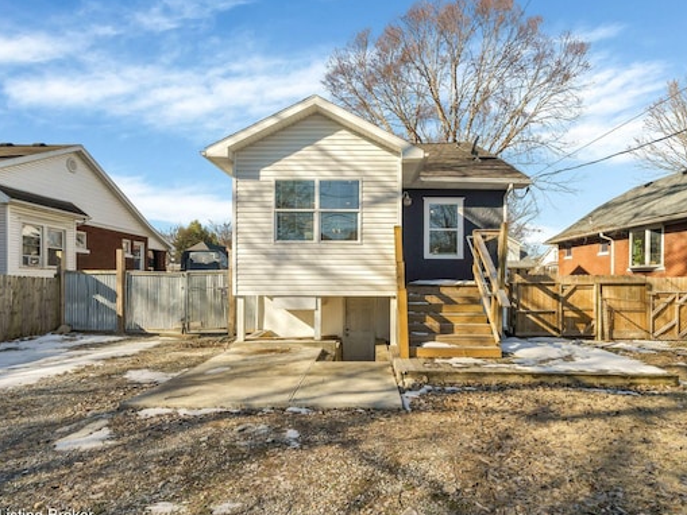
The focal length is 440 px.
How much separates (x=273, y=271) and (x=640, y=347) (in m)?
7.62

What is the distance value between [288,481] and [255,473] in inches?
12.0

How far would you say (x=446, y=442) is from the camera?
393 cm

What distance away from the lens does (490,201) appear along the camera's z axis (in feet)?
34.7

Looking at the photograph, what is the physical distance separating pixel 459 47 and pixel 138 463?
2151cm

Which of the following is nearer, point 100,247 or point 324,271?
point 324,271

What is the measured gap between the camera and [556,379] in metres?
5.87

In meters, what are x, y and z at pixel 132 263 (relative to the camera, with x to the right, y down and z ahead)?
(-9.44, 0.26, 20.60)

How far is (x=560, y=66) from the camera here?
19.6 metres

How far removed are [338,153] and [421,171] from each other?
9.22ft

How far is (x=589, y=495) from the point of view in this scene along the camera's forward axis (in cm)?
299

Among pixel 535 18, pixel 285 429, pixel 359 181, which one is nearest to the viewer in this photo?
pixel 285 429

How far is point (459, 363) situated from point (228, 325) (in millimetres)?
6625

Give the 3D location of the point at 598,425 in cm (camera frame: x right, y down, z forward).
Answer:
(261, 172, 433)

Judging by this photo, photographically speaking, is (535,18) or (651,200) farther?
(535,18)

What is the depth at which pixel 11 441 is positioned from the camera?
14.1ft

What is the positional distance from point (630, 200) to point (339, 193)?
50.0ft

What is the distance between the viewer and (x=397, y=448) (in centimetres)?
382

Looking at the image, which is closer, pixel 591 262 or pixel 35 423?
pixel 35 423

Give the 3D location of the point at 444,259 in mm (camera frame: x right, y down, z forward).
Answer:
(2494, 45, 10603)

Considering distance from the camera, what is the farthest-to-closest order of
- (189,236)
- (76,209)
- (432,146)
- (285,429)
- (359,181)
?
(189,236), (76,209), (432,146), (359,181), (285,429)

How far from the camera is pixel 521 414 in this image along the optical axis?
4693 mm

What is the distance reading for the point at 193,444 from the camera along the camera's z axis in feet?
13.2
